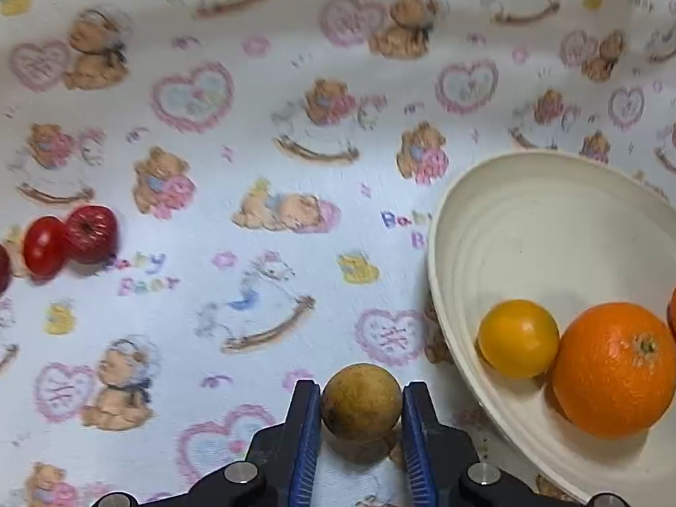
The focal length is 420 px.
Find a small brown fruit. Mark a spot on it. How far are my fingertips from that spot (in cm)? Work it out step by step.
Where the fingertips would meet: at (355, 394), depth ~ 13.1 cm
Small brown fruit: at (359, 401), depth ~ 11.4 cm
Forward = object depth - fingertip depth = 11.4 - 13.1 = -1.7 cm
Right of the fingertips ~ 0.1 cm
Down from the fingertips ~ -0.2 cm
Straight-line distance = sqrt(forward**2 + right**2 + down**2) = sqrt((-1.7)**2 + 0.1**2 + (-0.2)**2) = 1.7 cm
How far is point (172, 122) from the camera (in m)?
0.164
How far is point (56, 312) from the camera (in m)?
0.149
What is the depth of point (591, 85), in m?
0.209
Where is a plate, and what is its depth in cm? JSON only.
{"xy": [501, 212], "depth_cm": 19.9}
